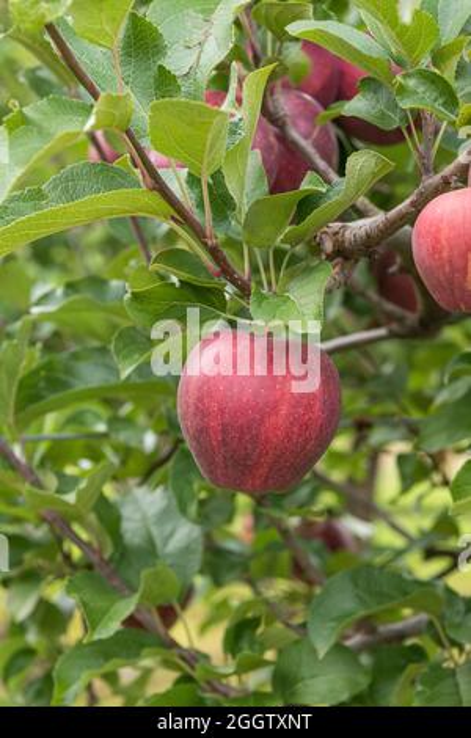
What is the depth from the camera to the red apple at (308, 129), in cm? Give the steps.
Edges: (294, 89), (286, 191)
Physical span parallel to the image plane ≈ 5.3 cm
Span in the image = √((294 - 286)² + (191 - 89)²) = 102 px
Focal length ≈ 1900 px
Distance = focal length × physical span / span in the image = 1900 × 5.3 / 102 = 98.7 cm
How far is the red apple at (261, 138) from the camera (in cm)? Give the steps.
Edges: (208, 89), (276, 179)
Physical span parallel to the image plane ≈ 5.5 cm
Span in the image = √((276 - 208)² + (179 - 89)²) = 113 px
Distance = focal length × physical span / span in the image = 1900 × 5.5 / 113 = 92.5 cm
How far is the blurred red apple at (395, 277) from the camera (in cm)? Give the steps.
Edges: (376, 254), (414, 314)
Physical span parallel to the image plane ≈ 4.4 cm
Span in the image = √((414 - 376)² + (314 - 254)²) = 71 px
Distance = focal length × physical span / span in the image = 1900 × 4.4 / 71 = 117.7 cm
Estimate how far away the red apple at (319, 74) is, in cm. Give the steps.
Edges: (325, 49), (322, 105)
Physical span parallel to the image plane ≈ 3.1 cm
Span in the image = √((325 - 322)² + (105 - 49)²) = 56 px
Distance = focal length × physical span / span in the image = 1900 × 3.1 / 56 = 105.2 cm
